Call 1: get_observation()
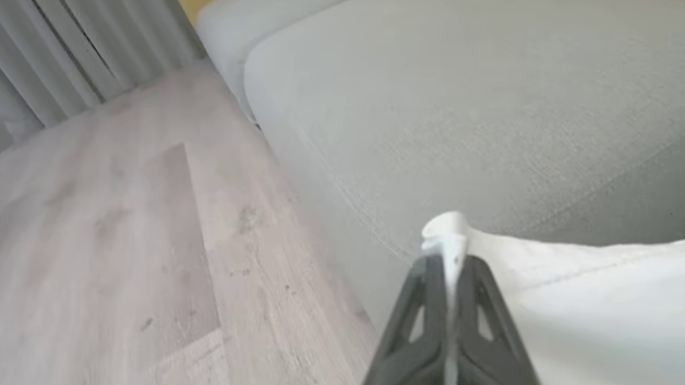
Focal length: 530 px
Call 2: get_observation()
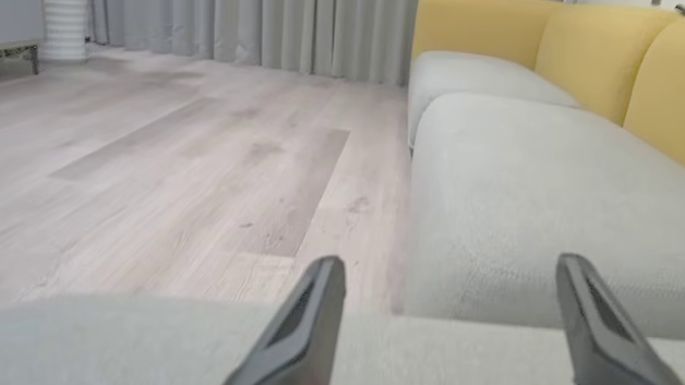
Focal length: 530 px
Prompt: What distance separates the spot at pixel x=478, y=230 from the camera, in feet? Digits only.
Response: 2.1

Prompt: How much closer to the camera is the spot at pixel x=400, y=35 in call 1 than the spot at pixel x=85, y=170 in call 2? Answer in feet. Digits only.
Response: 2.6

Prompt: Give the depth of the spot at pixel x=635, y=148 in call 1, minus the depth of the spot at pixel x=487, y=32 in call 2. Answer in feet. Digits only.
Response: -7.5

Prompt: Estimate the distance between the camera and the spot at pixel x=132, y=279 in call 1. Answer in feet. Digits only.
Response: 4.5

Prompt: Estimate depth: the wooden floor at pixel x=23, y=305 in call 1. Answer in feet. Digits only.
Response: 4.8

